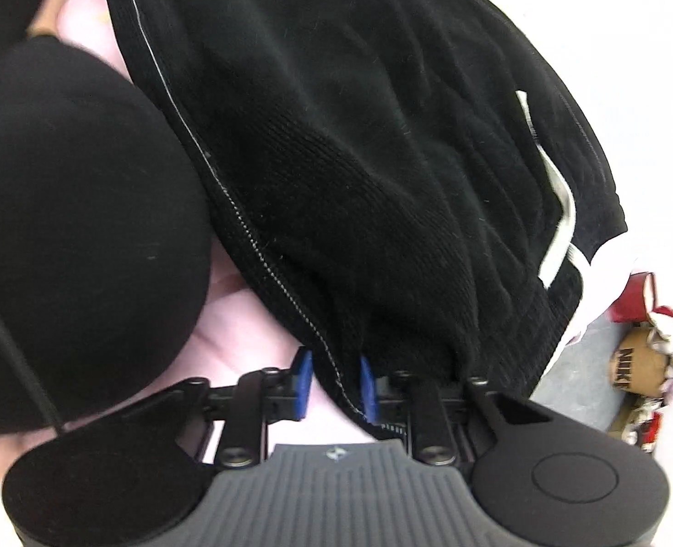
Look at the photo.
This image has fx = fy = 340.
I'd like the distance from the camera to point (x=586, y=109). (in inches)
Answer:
15.5 in.
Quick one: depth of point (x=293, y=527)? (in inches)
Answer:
1.6 in.
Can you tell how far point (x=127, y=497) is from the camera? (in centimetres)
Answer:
4.0 cm.
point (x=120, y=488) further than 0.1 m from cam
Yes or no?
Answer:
No.
